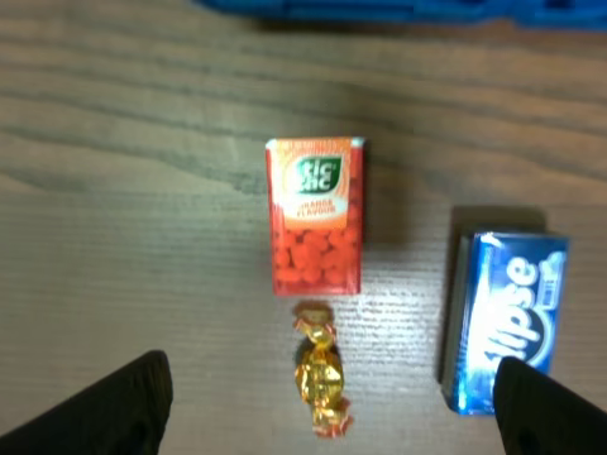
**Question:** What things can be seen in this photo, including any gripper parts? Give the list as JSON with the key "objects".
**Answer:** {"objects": ["Tic Tac container", "gold-wrapped candy", "blue Eclipse pack", "blue object at the top edge", "wooden surface", "two black gripper fingers"]}

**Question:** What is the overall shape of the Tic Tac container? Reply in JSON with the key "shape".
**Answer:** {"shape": "rectangular"}

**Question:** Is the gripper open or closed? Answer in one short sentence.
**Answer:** The gripper is open.

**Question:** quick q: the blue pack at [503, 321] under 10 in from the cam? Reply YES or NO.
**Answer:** YES.

